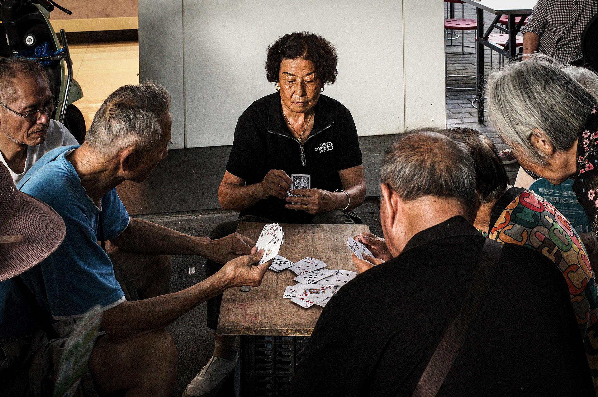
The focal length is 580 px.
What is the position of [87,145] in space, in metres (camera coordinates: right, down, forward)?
(-0.82, -0.21, 2.26)

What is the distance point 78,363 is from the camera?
5.63 ft

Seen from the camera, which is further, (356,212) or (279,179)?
(356,212)

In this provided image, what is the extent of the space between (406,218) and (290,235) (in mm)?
1189

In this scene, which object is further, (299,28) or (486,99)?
(299,28)

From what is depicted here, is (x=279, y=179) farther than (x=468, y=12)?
No

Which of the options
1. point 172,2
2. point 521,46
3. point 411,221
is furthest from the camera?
point 521,46

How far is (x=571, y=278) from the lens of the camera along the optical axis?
190cm

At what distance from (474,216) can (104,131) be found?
1.40 meters

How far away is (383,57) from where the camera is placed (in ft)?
21.8

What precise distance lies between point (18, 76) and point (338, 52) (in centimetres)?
423

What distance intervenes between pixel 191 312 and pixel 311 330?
189 centimetres

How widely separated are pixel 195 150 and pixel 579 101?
4.99 m

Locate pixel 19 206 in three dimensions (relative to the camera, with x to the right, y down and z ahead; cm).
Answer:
(-84, 2, 175)

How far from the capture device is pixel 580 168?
2.18m

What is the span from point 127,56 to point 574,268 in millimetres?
9630

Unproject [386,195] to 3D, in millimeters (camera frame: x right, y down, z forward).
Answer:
(247, -8, 1658)

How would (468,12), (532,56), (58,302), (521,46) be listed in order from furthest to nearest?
(468,12), (521,46), (532,56), (58,302)

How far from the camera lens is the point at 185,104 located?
6.48 m

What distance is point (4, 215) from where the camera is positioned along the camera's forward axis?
1.66 m

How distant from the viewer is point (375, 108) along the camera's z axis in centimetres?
678

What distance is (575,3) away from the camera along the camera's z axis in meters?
5.27

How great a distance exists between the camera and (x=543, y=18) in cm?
547
